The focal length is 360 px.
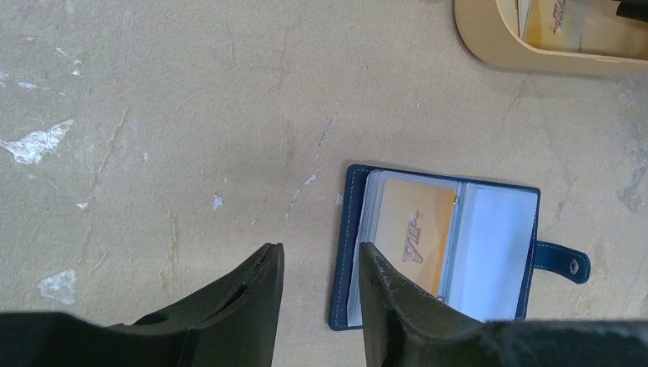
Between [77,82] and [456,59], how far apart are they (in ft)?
0.726

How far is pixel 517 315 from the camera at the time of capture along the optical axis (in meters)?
0.257

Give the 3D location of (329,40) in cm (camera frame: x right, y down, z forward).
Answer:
(0.3, -8.5, 21.3)

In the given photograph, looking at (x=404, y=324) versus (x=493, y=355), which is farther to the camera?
(x=404, y=324)

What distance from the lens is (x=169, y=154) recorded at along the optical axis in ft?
0.630

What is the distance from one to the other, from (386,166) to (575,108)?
0.172m

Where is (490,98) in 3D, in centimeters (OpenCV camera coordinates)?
(11.9, -6.0, 24.9)

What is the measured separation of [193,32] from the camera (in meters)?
0.192

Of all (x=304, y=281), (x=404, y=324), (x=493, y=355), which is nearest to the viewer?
(x=493, y=355)

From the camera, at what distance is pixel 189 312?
77 mm

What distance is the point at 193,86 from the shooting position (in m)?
0.194

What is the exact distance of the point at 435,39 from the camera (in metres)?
0.234

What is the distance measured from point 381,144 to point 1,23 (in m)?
0.197

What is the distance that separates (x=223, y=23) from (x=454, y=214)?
0.180 meters

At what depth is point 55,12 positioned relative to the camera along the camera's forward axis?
17.5cm

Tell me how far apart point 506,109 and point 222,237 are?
213 millimetres

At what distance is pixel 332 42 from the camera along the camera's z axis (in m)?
0.214

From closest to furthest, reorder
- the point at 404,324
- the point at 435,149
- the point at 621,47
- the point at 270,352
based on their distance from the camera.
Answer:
the point at 404,324 → the point at 270,352 → the point at 435,149 → the point at 621,47

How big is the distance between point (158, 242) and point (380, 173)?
0.424 feet

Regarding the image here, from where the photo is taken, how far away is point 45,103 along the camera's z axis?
0.575ft

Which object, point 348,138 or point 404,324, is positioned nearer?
point 404,324

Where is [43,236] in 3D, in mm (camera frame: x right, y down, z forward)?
(-136, 26, 178)

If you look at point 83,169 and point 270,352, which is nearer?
point 270,352
